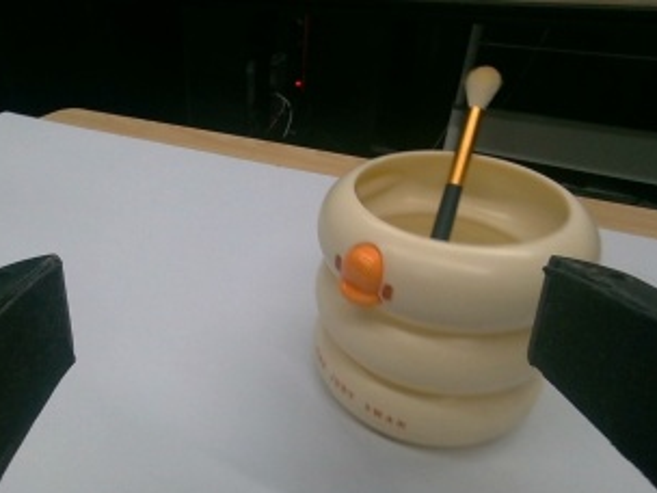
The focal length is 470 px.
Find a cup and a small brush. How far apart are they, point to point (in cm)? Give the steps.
Cup: at (454, 292), depth ≈ 14.8 cm
Small brush: at (461, 141), depth ≈ 20.2 cm
Gap across the image ≈ 6.6 cm
Depth gap = 20.2 - 14.8 = 5.4 cm
Distance = sqrt(gap across the image^2 + depth gap^2) = sqrt(6.6^2 + 5.4^2) = 8.5 cm
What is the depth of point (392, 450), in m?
0.20
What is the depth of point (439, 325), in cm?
15.8
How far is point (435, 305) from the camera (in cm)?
15.2
